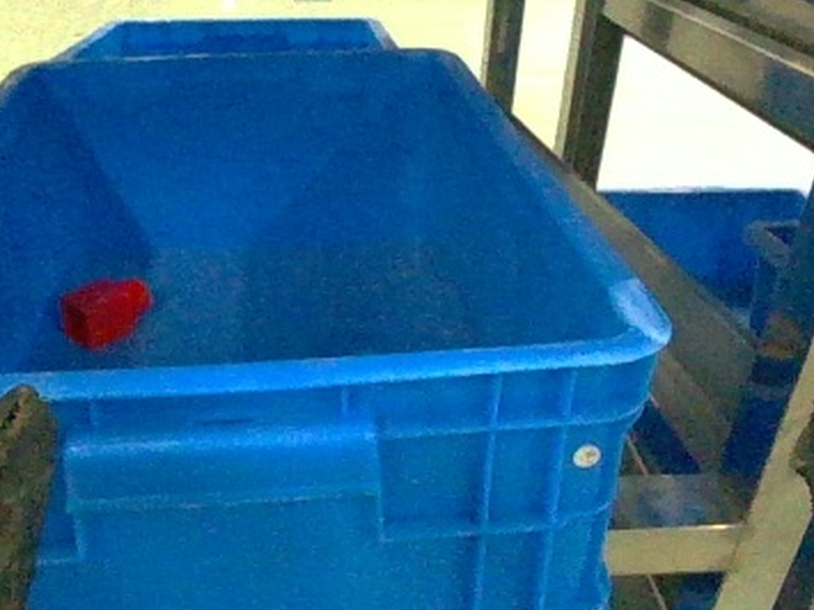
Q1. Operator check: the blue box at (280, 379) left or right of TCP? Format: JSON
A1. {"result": "left"}

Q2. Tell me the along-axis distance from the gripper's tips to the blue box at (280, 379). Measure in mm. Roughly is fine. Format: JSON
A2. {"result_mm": 161}

